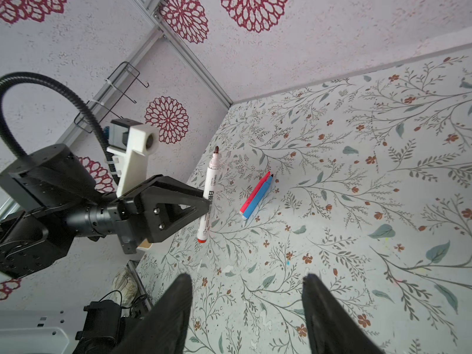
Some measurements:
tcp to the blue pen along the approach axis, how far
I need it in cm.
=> The along-axis distance from the fingertips to the blue pen works out to 33.7 cm.
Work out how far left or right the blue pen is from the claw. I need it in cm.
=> The off-center distance of the blue pen from the gripper centerline is 3.4 cm right.
